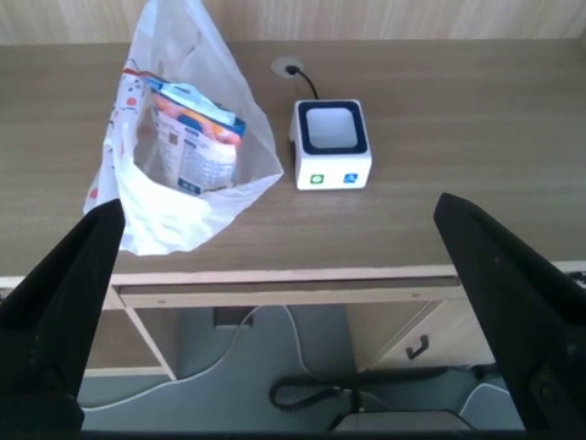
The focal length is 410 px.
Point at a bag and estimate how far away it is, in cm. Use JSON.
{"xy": [180, 50], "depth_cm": 59.8}
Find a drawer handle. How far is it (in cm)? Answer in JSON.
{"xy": [413, 353], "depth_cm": 86.7}
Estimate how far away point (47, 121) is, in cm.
63.1
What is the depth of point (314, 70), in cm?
70.3
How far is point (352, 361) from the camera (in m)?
1.132
